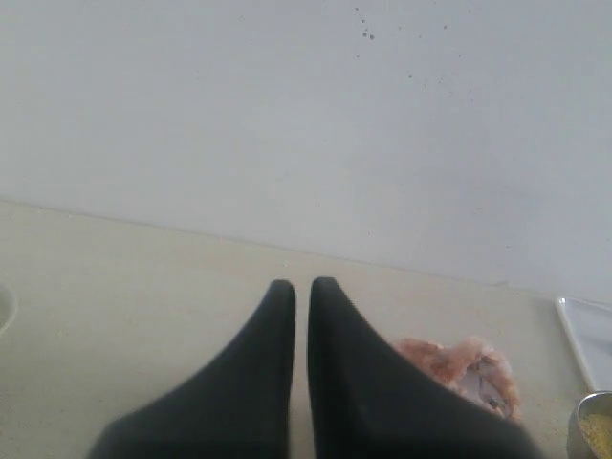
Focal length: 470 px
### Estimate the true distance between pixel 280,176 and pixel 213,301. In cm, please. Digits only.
20.7

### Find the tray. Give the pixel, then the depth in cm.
583,335, 64.3 cm

